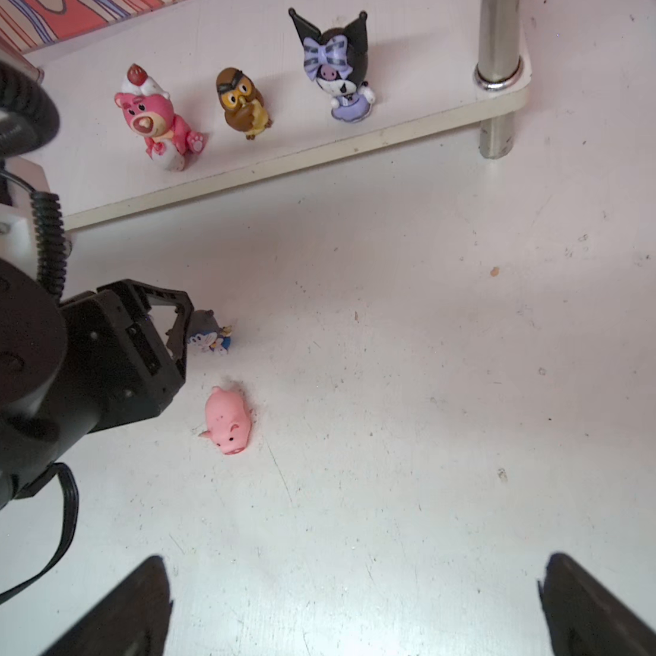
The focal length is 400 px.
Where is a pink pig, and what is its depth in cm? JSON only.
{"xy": [228, 416], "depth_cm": 31.3}
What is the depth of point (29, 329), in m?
0.120
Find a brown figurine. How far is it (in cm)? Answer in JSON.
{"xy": [244, 104], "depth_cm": 29.4}
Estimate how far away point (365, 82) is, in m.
0.273
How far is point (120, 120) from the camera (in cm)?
37.8
